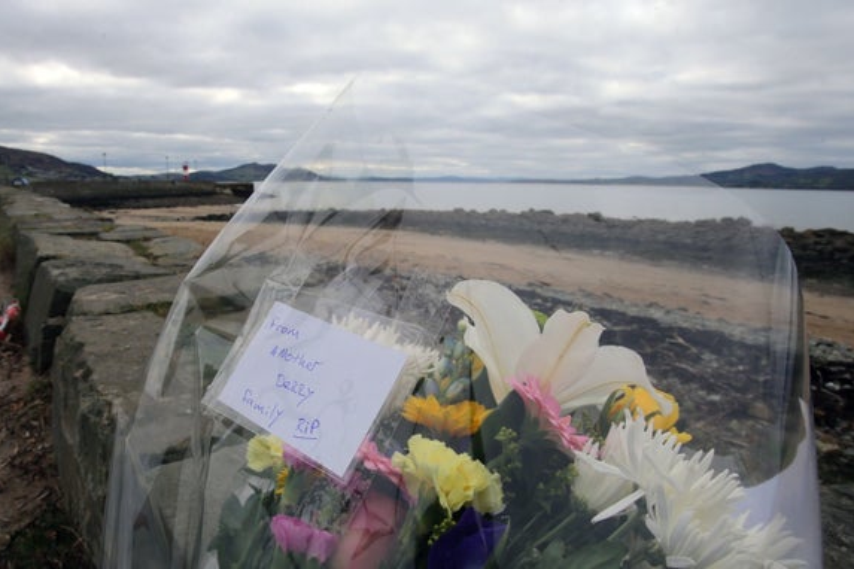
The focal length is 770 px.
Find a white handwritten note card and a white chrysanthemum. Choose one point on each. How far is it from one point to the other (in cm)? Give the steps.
White handwritten note card: at (312, 385), depth ≈ 51.8 cm
White chrysanthemum: at (392, 341), depth ≈ 51.6 cm
Difference in the image plane ≈ 6.1 cm
Depth difference = 51.8 − 51.6 = 0.2 cm
Straight-line distance = √(difference in the image plane² + depth difference²) = √(6.1² + 0.2²) = 6.1 cm
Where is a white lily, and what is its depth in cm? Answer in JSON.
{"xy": [546, 349], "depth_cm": 49.4}
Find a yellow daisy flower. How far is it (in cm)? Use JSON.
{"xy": [444, 416], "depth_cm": 46.9}
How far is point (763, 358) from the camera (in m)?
0.516
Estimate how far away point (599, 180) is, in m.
0.582
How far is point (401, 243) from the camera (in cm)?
60.7
